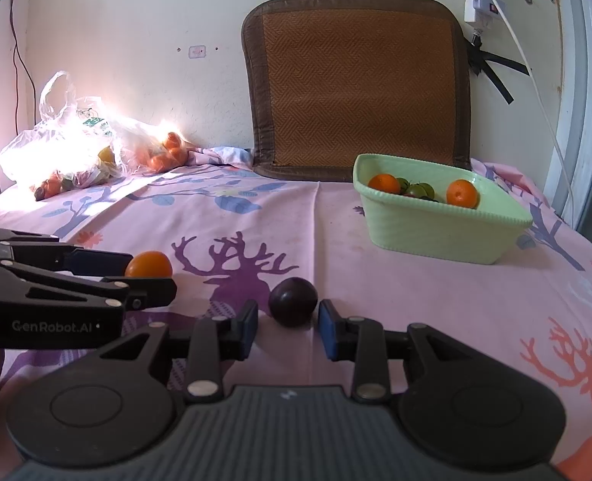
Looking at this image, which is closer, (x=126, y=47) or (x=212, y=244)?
(x=212, y=244)

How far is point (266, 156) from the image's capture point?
0.477 m

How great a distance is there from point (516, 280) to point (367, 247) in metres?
0.144

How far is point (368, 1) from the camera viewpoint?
1.080 feet

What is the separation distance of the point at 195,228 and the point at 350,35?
37.9 centimetres

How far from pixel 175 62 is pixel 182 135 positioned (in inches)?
5.89

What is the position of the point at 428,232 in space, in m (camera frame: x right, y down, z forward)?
(0.105, -0.006, 0.209)

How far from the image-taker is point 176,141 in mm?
470

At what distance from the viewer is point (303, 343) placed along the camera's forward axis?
0.147 metres

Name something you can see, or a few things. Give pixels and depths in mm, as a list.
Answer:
- pale green plastic basket [438,235]: 208 mm
- dark purple round plum [293,306]: 150 mm

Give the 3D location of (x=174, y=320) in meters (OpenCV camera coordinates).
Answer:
(-0.072, 0.048, 0.156)

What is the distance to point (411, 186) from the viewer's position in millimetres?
300

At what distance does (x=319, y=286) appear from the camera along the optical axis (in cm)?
19.0

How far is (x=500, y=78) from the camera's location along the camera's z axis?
1.197 feet

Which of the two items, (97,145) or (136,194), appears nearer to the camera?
(136,194)

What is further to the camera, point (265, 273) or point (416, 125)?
point (416, 125)

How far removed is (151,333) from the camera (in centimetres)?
7.7

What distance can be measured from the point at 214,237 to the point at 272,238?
0.169 ft
